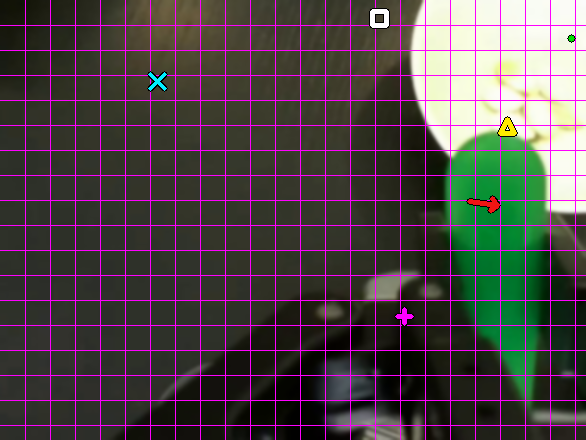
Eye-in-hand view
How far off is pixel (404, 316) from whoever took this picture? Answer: 12.1 centimeters
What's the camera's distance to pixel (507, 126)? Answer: 29.8 centimeters
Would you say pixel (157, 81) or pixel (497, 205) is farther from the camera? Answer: Pixel (157, 81)
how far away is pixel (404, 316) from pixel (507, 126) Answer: 20.1 centimeters
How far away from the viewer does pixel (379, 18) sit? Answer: 32.3 centimeters
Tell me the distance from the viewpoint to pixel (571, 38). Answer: 29.0 centimeters
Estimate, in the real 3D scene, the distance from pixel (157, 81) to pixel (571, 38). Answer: 18.7 centimeters
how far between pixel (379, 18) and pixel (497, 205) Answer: 20.1 centimeters
